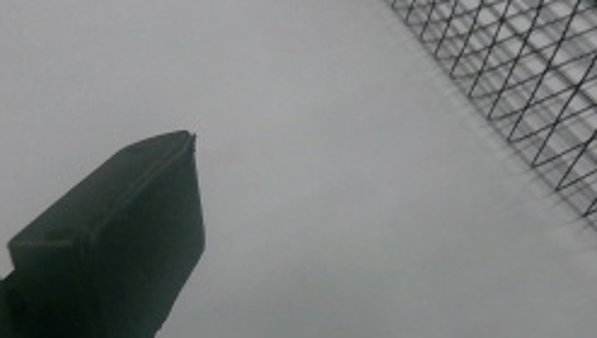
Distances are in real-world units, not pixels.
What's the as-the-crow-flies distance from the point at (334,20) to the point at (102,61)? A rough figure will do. 11 cm
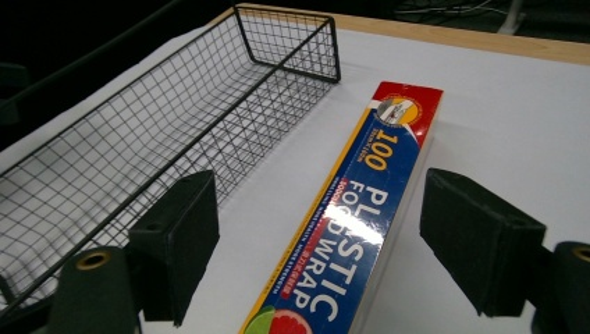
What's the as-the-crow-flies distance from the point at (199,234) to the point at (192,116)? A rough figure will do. 33 cm
